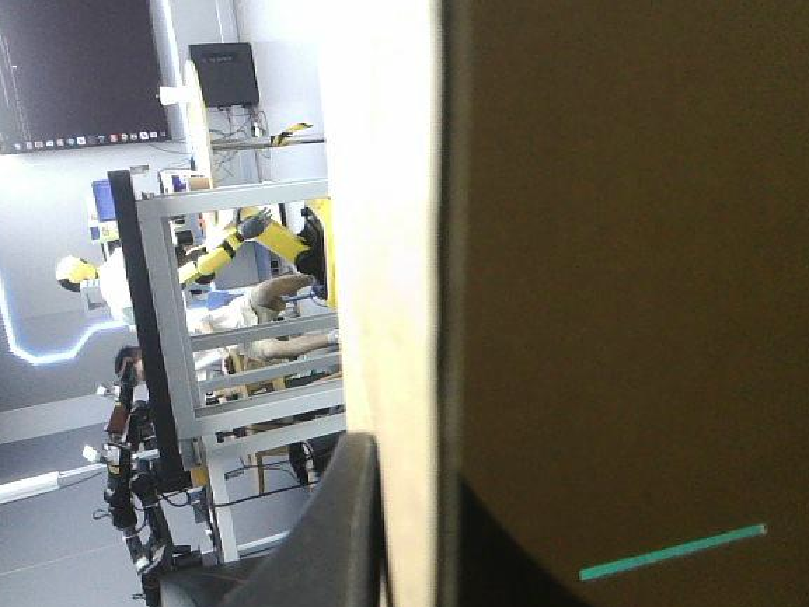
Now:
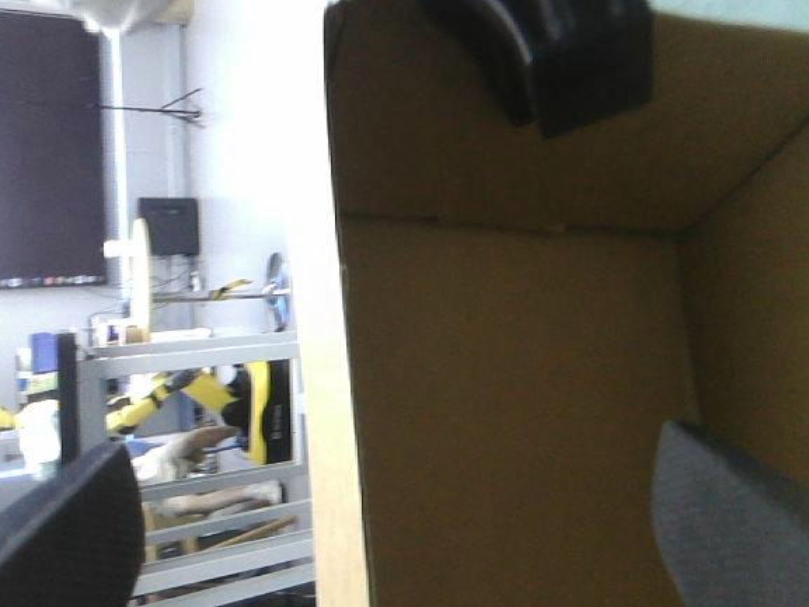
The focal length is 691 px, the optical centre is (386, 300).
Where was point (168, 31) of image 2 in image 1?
out of view
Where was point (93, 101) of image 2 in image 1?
out of view
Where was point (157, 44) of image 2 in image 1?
out of view
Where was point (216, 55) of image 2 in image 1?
out of view
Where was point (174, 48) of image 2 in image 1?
out of view
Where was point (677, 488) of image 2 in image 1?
on the gripper
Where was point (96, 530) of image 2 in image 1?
on the gripper
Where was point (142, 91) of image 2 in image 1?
out of view
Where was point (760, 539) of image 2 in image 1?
on the gripper
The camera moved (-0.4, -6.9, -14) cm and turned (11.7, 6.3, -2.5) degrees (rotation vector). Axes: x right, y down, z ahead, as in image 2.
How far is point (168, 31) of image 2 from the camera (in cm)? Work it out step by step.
Match in image 1: out of view, so can't triangulate
Depth ≈ 380.2 cm
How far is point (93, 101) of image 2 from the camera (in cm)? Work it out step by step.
Match in image 1: out of view, so can't triangulate
Depth ≈ 358.6 cm
